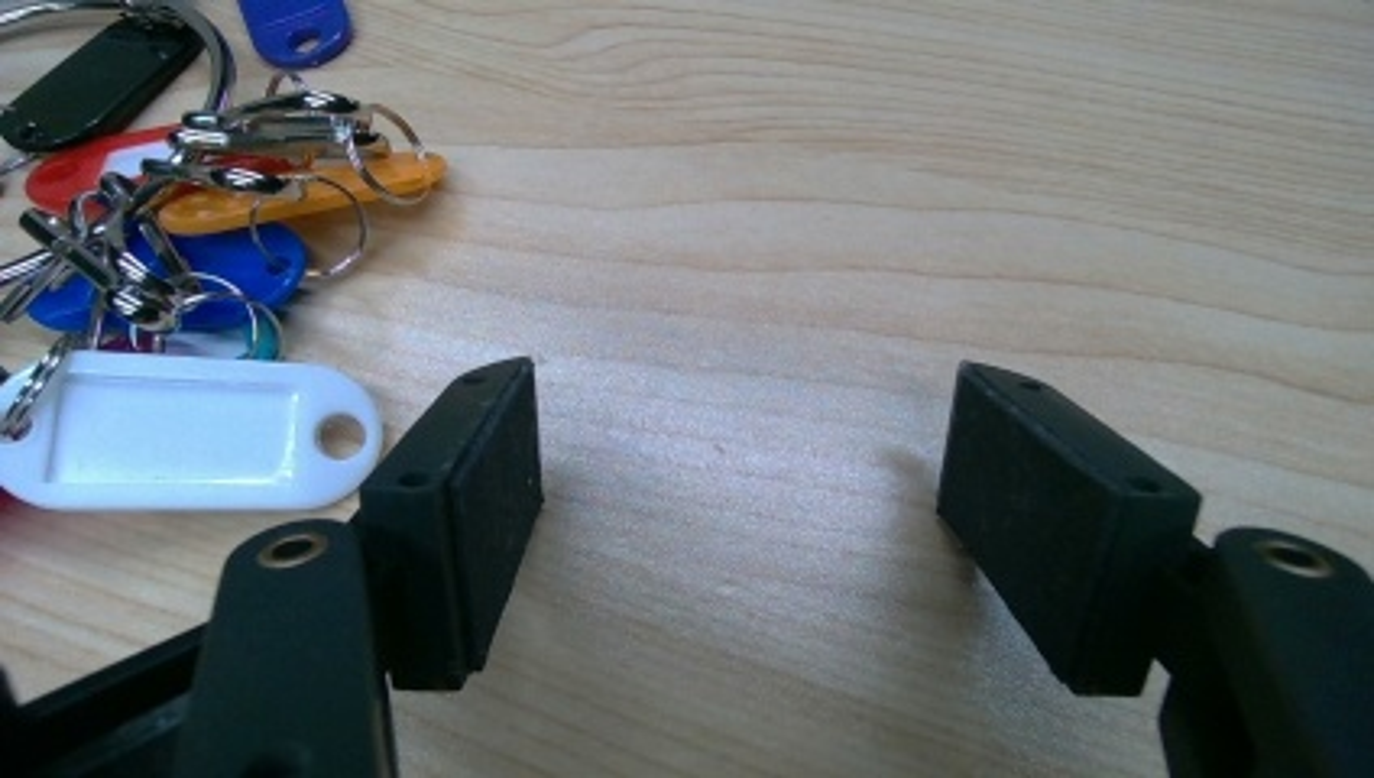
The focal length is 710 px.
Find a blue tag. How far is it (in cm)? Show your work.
Position in the image: (283, 40)
Endpoints: (251, 34), (351, 34)
Span in pixels = 351 - 251 = 100 px
Actual span: about 2.1 cm
Distance from the camera = focal length * actual span / span in pixels = 710 * 2.1 / 100 = 14.9 cm
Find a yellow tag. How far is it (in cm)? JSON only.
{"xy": [209, 212], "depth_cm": 11.6}
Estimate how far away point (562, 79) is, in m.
0.151
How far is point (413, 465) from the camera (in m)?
0.068
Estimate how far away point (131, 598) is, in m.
0.100
